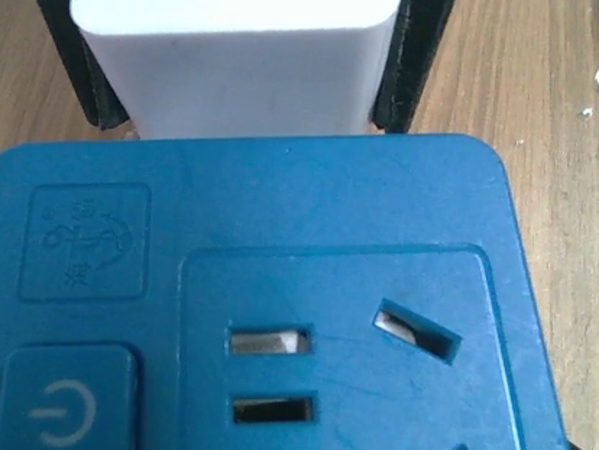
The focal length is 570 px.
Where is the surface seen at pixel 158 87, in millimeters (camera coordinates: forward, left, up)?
(94, 24, 23)

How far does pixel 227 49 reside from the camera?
84 millimetres

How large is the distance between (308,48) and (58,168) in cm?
4.3

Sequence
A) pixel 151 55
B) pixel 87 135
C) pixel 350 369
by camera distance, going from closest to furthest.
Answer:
pixel 350 369, pixel 151 55, pixel 87 135

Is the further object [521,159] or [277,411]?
[521,159]

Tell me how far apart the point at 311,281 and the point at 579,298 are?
123mm

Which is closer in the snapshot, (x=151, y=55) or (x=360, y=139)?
(x=360, y=139)

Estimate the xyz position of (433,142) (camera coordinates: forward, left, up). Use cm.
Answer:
(6.3, -1.5, 0.9)

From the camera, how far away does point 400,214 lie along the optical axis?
0.197 ft

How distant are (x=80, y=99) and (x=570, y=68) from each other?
5.82 inches

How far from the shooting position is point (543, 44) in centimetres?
18.2

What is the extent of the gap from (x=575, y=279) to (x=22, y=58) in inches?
6.97

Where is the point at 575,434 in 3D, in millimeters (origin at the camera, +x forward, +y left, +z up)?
(145, -67, -51)

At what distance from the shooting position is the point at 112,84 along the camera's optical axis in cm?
9.4

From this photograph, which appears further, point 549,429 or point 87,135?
point 87,135

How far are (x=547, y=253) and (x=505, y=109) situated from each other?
0.04 meters

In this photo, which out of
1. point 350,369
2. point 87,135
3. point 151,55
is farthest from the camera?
point 87,135

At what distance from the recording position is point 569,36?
0.600ft

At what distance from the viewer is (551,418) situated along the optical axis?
0.179 ft

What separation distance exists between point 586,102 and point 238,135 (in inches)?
4.69

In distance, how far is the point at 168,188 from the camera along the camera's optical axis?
59mm

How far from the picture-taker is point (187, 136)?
0.11 meters

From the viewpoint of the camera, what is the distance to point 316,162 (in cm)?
6.1
